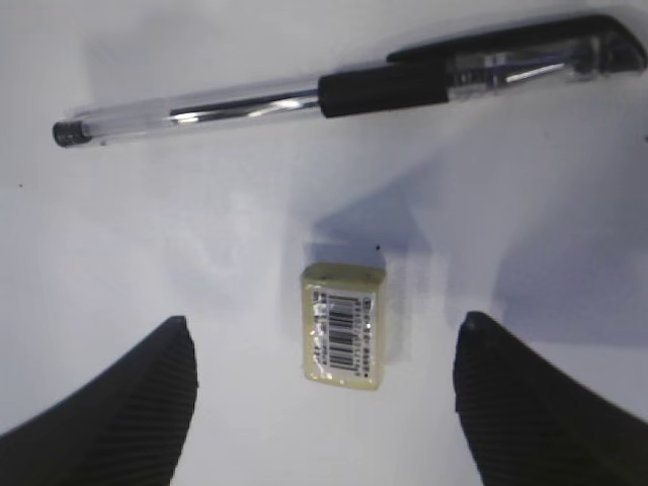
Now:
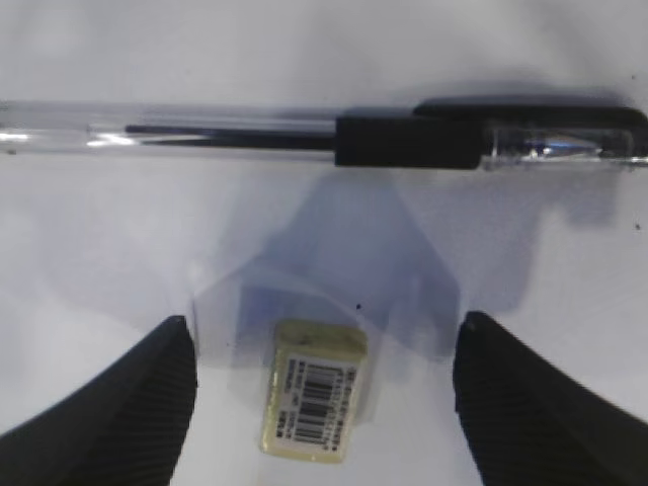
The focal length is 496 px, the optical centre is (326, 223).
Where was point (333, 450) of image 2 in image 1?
[365, 376]
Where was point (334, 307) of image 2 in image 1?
[356, 250]
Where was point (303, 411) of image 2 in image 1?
[332, 339]
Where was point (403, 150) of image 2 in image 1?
[377, 94]
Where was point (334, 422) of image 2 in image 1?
[361, 350]
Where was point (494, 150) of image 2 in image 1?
[456, 80]
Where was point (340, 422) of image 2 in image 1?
[366, 350]
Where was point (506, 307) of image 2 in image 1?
[519, 238]
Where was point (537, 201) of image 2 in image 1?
[527, 127]
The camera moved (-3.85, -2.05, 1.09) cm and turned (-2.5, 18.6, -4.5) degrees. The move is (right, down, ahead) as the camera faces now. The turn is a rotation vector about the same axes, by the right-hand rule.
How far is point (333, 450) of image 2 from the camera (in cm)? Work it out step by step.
Match in image 1: (365, 376)
Lens distortion: small
Without the rotation = (365, 376) rotated by (2.5, -18.6, 4.5) degrees = (190, 353)
Parallax in x = 190 - 333 = -143 px
Pixels from centre = 190 - 326 = -136 px
Depth = (focal length × move right - pixels from centre × move ahead) / parallax = (496 × (-3.85) - (-136) × 1.09) / (-143) = (-1909.6 - (-148.24)) / (-143) = -1761.36 / (-143) = 12.3 cm
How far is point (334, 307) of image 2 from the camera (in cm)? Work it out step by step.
Match in image 1: (356, 250)
Lens distortion: small
Without the rotation = (356, 250) rotated by (2.5, -18.6, 4.5) degrees = (191, 225)
Parallax in x = 191 - 334 = -143 px
Pixels from centre = 191 - 326 = -135 px
Depth = (focal length × move right - pixels from centre × move ahead) / parallax = (496 × (-3.85) - (-135) × 1.09) / (-143) = (-1909.6 - (-147.15)) / (-143) = -1762.45 / (-143) = 12.3 cm
